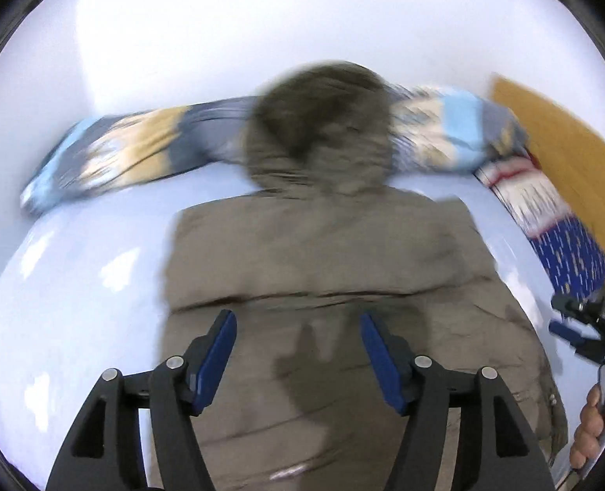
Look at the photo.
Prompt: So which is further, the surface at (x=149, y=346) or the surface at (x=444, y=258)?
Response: The surface at (x=444, y=258) sits farther back.

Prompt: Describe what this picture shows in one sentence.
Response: A brownish hooded garment is spread out on a pale bed with patterned bedding behind it, while black gripper jaws with blue pads reach in from the bottom.

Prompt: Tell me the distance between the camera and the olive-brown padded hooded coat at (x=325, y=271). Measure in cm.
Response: About 27.4cm.

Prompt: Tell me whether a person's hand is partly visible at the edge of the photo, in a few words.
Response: Yes, at the right edge.

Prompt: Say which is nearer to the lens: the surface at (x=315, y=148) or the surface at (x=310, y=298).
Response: It's the surface at (x=310, y=298).

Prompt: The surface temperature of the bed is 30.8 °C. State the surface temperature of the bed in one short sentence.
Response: The surface temperature of the bed is 30.8 °C.

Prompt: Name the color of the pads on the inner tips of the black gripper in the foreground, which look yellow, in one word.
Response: Blue

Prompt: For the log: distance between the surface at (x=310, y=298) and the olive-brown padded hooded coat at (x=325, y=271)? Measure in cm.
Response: Approximately 3.6cm.

